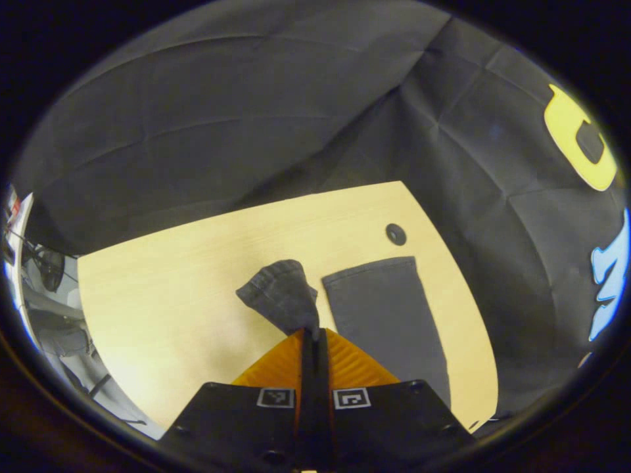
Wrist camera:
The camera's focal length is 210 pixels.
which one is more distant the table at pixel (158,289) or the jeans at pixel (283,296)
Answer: table
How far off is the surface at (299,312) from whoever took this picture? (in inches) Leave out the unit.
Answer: 5.9
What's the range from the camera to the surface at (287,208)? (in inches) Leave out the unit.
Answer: 15.8
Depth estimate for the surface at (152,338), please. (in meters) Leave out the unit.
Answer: 0.214
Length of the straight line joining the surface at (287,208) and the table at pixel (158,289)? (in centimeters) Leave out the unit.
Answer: 28.9
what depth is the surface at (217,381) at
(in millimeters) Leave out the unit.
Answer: 214
